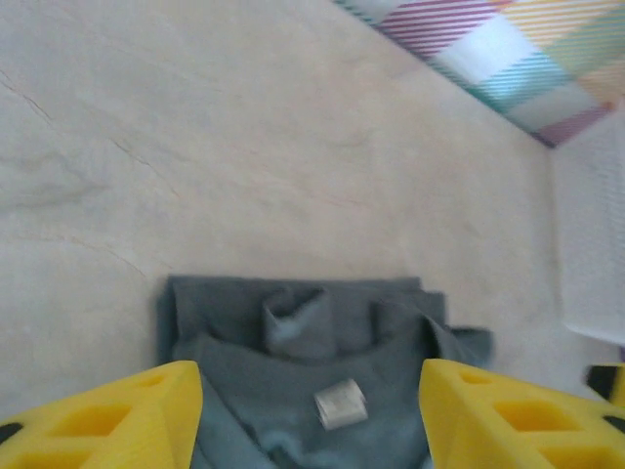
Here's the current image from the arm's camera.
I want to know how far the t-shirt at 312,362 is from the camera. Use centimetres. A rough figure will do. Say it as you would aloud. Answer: Twenty-two centimetres.
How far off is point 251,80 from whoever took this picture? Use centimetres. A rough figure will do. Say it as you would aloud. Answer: Thirty centimetres.
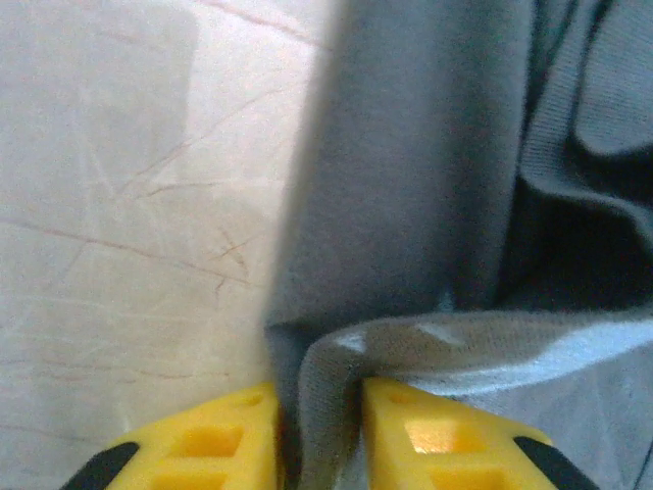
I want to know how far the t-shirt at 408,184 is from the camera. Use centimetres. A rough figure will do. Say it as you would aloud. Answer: Eight centimetres.
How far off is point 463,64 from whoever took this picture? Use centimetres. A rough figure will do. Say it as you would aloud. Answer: Eight centimetres.
